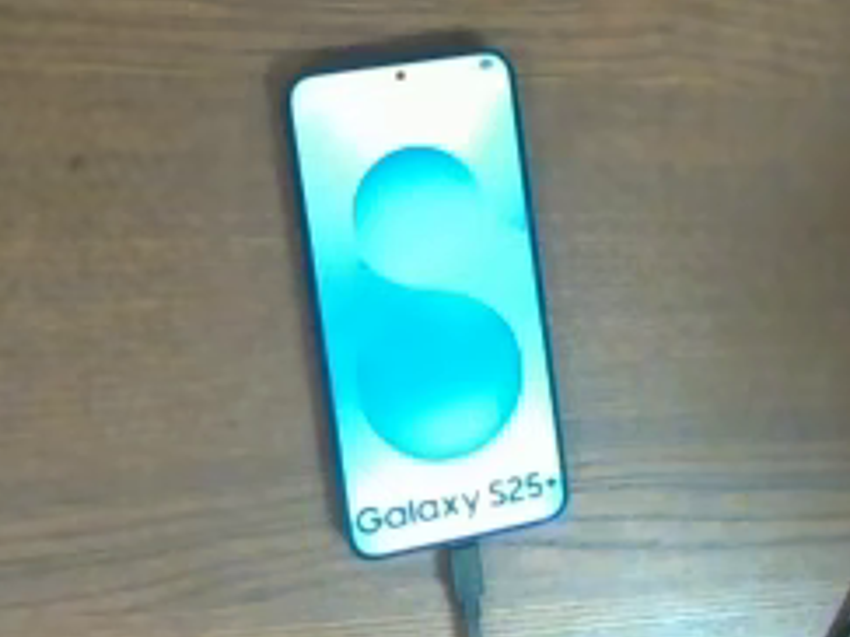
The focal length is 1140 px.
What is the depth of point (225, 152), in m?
0.360
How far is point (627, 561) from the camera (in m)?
0.395
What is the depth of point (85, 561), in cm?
35.2
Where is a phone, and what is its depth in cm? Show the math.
Pixel: (400, 124)
Endpoints: (396, 59), (460, 542)
Size in pixels = sqrt((460 - 396)^2 + (542 - 59)^2) = 487 px
Physical size: about 15.8 cm
Depth = focal length * physical size / size in pixels = 1140 * 15.8 / 487 = 37.0 cm
